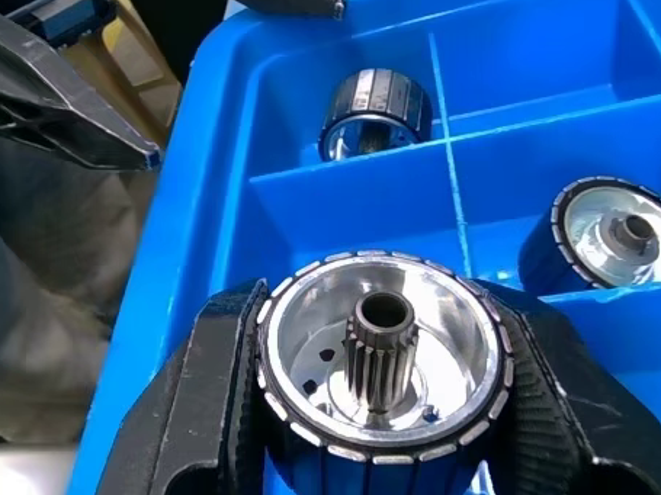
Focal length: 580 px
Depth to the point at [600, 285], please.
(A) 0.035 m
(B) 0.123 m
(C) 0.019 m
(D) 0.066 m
B
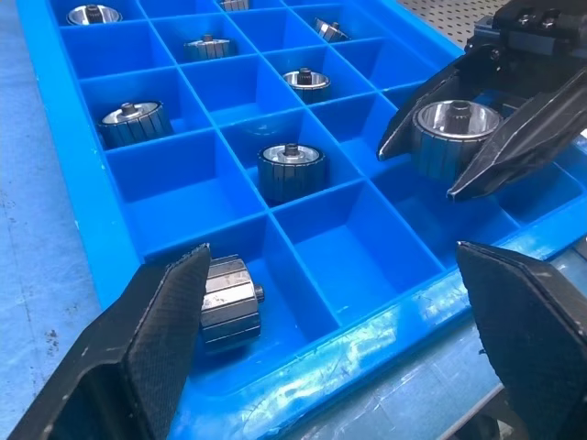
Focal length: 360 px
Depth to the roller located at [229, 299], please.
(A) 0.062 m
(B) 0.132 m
B
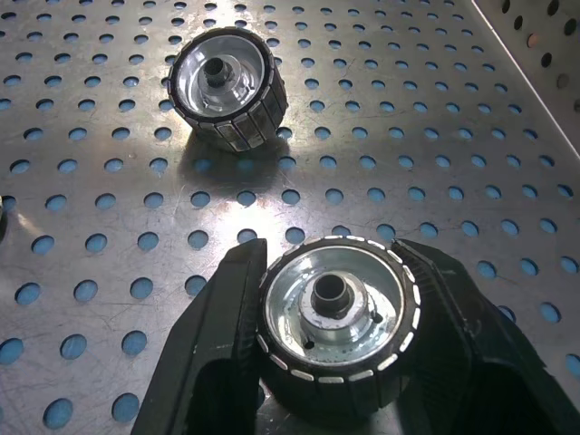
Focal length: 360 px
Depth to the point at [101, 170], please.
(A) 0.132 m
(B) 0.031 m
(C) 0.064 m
A
